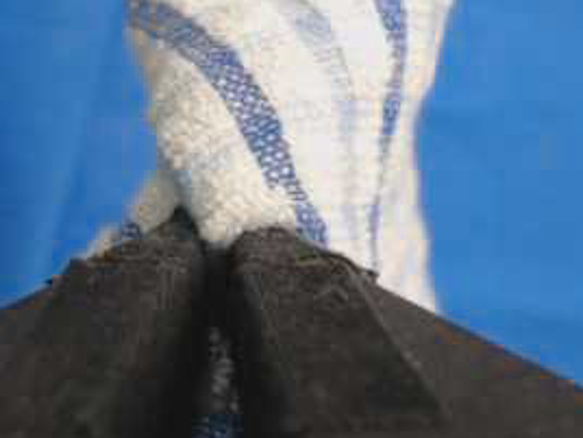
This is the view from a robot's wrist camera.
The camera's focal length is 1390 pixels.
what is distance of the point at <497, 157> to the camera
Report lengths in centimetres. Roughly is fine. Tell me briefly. The point at <497, 157> lies at roughly 58 centimetres from the camera.
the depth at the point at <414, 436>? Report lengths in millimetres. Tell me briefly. Relative to the camera, the point at <414, 436> sits at a depth of 93 millimetres.
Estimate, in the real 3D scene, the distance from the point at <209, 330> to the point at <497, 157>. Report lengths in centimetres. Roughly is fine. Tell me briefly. distance from the point at <209, 330> to the point at <497, 157> is roughly 43 centimetres
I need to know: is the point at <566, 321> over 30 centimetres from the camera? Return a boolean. true
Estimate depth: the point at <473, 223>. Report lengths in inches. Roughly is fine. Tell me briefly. The point at <473, 223> has a depth from the camera of 22 inches.
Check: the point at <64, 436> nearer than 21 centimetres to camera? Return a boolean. true
